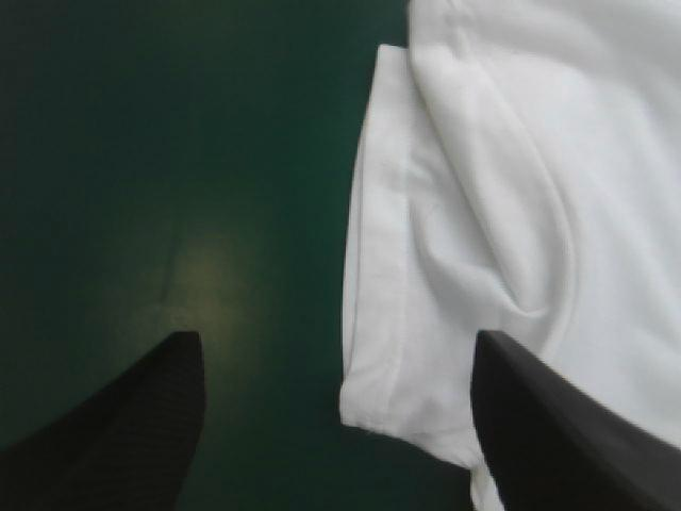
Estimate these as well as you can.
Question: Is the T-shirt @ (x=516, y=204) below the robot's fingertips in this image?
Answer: No.

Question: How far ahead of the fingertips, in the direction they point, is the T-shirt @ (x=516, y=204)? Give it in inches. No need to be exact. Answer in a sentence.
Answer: Only counting the approach direction, the T-shirt @ (x=516, y=204) is forward of the fingertip plane by 5 inches.

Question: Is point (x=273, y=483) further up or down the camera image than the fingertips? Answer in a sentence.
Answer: Point (x=273, y=483) is further down in the camera image.

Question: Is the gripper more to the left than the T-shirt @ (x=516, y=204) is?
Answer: Yes

